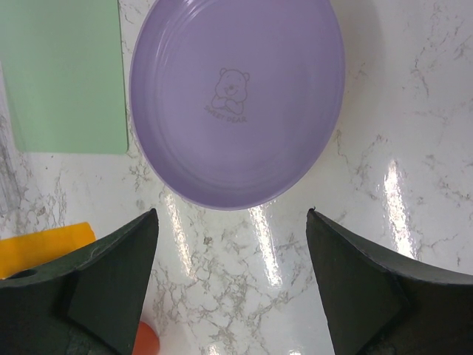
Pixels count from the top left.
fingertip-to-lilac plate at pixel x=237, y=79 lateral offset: Right 0.5 centimeters.
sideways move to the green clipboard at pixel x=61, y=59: Left 21.1 centimeters.
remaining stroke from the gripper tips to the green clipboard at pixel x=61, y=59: 26.2 centimeters.
